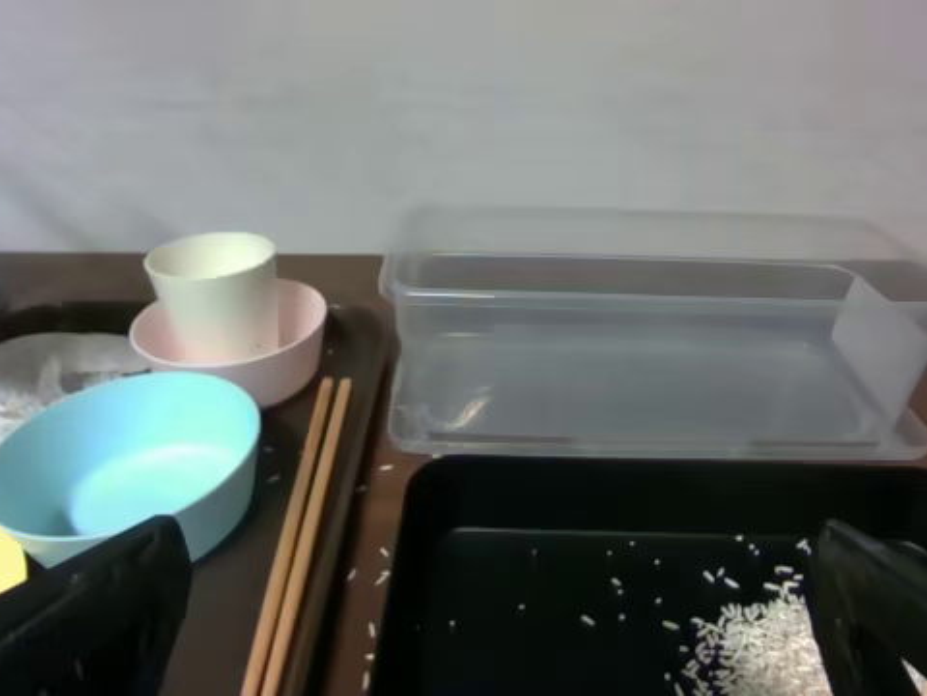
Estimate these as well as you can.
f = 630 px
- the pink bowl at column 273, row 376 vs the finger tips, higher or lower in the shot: higher
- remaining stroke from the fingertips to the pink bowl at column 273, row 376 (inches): 10.5
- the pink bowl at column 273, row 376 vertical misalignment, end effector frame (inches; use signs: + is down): 4.1
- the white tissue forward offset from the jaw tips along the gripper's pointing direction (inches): 10.7
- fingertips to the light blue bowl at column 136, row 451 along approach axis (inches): 8.4
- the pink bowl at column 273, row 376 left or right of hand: left
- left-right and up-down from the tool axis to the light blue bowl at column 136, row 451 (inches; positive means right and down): -7.7, 4.9
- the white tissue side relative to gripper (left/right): left
